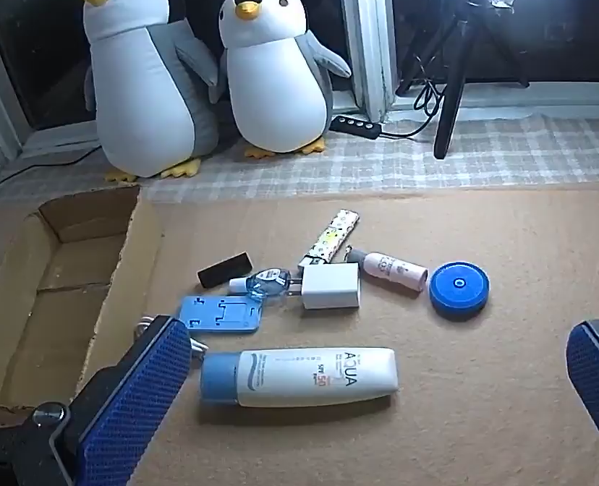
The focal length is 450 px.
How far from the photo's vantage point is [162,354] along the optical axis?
10.3 cm

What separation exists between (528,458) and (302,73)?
17.45 inches

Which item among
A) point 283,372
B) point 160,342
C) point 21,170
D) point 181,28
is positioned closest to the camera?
point 160,342

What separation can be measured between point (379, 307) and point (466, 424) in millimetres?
125

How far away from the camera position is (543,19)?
0.47 metres

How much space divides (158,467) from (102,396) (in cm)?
27.1

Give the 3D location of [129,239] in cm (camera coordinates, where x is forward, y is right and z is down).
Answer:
(40.1, -16.1, 0.0)

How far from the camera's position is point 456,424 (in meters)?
0.28

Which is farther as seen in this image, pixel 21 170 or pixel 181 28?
pixel 21 170

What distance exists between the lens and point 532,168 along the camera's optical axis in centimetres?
45.2

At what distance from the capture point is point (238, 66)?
1.604ft

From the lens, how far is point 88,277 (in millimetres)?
455

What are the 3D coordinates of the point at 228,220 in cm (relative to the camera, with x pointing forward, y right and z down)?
(48.9, -7.9, -2.4)

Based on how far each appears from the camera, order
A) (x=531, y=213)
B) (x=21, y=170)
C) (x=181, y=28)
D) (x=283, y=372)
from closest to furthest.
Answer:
(x=283, y=372) → (x=531, y=213) → (x=181, y=28) → (x=21, y=170)

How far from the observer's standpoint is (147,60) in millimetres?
487

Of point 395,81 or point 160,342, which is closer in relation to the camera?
point 160,342

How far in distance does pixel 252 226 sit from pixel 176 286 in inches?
4.10

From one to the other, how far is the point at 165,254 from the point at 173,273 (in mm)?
33

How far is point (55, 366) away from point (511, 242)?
45.5 cm

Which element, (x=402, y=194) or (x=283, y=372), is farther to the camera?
(x=402, y=194)

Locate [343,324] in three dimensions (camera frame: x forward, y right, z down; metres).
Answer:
(0.365, 0.035, 0.067)

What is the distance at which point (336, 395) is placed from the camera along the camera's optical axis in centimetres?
30.1

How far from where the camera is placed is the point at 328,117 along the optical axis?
54.1 centimetres
